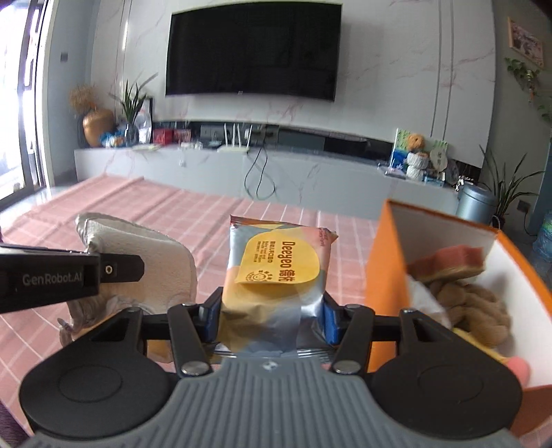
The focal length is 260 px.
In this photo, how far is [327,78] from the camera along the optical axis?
1.315 meters

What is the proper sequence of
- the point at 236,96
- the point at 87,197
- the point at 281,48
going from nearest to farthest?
the point at 87,197 < the point at 281,48 < the point at 236,96

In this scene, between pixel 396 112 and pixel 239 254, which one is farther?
pixel 396 112

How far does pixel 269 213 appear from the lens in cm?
53.7

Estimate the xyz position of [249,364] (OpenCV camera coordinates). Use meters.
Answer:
(-0.006, 0.037, 0.064)

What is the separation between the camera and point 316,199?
1.523 metres

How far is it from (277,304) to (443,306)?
245 mm

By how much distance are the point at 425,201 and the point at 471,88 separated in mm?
902

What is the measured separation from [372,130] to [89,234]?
5.509 ft

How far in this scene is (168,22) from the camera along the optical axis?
137.3 cm

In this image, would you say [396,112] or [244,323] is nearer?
[244,323]

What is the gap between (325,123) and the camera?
1.538 meters

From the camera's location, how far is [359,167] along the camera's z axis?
147.1 centimetres

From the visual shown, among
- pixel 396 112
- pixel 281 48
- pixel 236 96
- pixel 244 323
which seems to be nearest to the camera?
pixel 244 323

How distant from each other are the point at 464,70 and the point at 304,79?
3.673 feet

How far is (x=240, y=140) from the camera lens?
165.6 cm

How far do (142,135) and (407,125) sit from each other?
195.2 cm

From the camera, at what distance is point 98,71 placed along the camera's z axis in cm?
164.8

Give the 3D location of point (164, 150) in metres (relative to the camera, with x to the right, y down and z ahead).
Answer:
(-0.733, -0.555, 1.593)

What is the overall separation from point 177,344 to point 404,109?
175.7 centimetres

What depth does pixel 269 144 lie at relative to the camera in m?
1.668

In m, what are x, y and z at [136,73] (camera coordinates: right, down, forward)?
(-1.118, -1.299, 1.613)

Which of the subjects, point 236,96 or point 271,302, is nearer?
point 271,302
